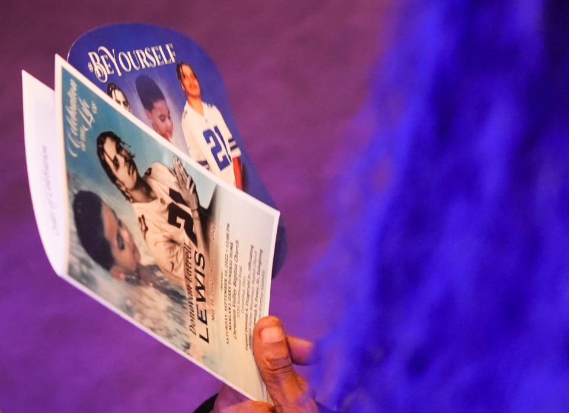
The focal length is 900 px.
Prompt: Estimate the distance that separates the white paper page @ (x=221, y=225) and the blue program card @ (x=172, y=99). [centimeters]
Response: Estimated: 9.1 centimeters.

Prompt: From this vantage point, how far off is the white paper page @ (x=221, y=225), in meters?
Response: I'd estimate 0.574 meters.

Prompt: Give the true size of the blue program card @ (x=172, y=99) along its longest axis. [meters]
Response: It's 0.193 meters long.

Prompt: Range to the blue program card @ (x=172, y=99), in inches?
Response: Estimated at 23.3 inches.

